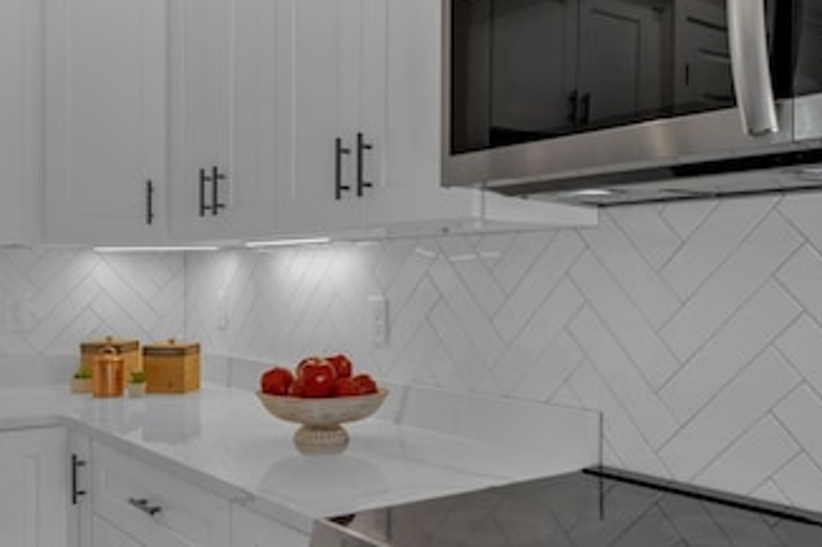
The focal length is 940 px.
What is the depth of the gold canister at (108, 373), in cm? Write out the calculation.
Edges: (108, 349), (108, 398)
Actual size ≈ 14.6 cm
Apparent size = 398 − 349 = 49 px
Depth = focal length × actual size ÷ apparent size = 940 × 14.6 ÷ 49 = 280.1 cm
